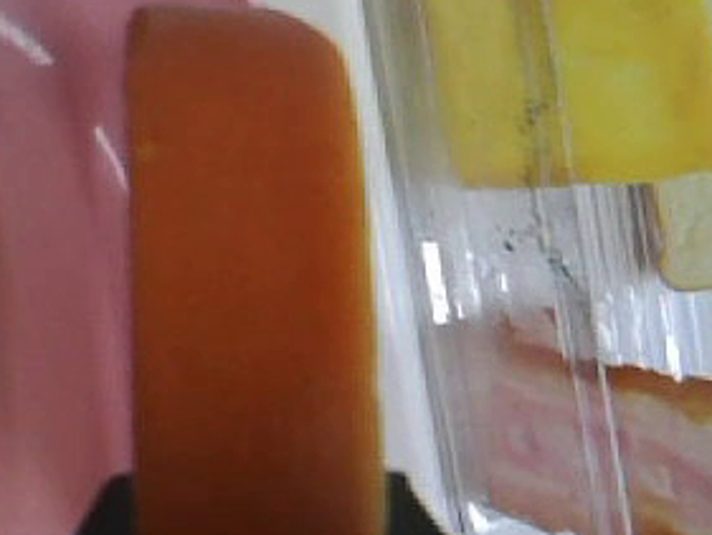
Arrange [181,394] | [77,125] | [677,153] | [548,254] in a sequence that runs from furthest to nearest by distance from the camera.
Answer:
[548,254]
[677,153]
[77,125]
[181,394]

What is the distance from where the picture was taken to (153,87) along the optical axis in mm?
90

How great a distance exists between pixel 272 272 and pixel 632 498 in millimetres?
197

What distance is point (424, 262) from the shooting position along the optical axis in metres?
0.30

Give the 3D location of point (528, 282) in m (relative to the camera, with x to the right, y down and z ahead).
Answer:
(0.037, 0.003, 0.279)

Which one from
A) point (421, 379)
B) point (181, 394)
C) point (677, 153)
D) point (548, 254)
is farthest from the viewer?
point (421, 379)

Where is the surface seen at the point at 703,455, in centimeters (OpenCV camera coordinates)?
(6.6, 3.6, 25.1)

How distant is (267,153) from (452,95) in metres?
0.20

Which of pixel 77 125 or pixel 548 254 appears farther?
pixel 548 254

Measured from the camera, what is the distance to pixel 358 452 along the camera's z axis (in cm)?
8.8

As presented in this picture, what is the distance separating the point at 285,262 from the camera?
0.09m

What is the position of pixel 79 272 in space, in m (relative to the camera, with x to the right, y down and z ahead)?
(-0.051, 0.001, 0.226)

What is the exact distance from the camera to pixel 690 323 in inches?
15.30

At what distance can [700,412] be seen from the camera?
25.1 cm

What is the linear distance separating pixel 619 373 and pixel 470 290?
0.04 metres

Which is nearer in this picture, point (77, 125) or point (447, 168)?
point (77, 125)

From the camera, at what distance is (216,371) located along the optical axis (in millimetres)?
85

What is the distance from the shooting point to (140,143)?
0.09 m

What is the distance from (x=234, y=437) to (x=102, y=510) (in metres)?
0.03

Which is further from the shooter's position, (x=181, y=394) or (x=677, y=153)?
(x=677, y=153)

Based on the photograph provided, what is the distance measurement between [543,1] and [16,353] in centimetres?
12.5

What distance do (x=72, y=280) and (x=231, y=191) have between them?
0.14m

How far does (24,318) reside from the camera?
0.22 meters
